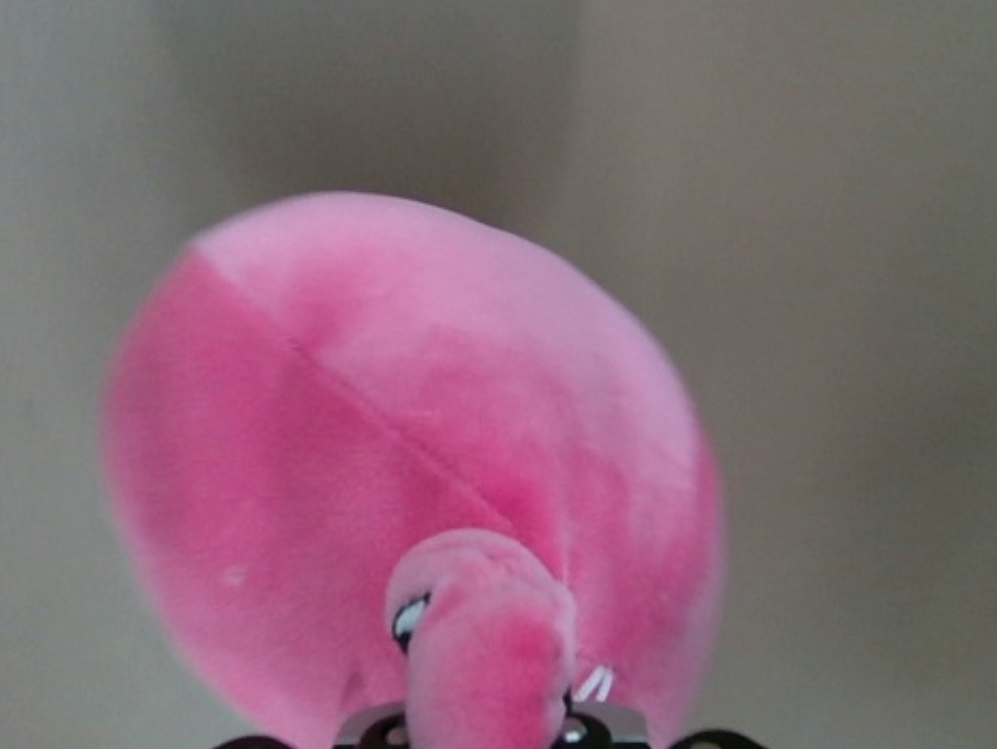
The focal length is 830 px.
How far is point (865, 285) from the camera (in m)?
0.482
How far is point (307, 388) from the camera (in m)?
0.201
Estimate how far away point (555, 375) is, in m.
0.205
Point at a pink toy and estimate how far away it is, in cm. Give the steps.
Position in the image: (390, 424)
Edge pixels: (251, 718), (596, 290)
Apparent size = √((596 - 251)² + (718 - 290)²) = 550 px
Actual size ≈ 13.1 cm
Depth = focal length · actual size / apparent size = 830 · 13.1 / 550 = 19.8 cm
